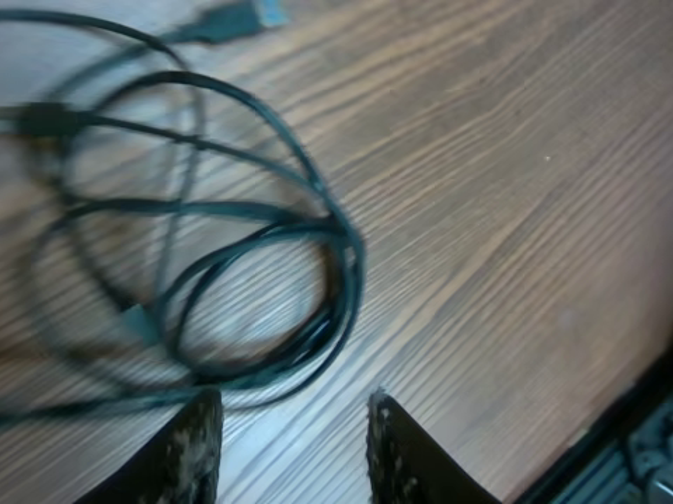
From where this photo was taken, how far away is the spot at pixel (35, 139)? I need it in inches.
6.7

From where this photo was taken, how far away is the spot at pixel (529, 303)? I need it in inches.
12.6

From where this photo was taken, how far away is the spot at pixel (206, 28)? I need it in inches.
7.6

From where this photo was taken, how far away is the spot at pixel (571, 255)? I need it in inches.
13.0

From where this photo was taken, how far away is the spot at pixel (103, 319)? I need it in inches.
7.7

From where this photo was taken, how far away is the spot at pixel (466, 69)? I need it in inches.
10.2

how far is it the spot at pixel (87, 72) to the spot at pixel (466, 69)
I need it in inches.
7.6

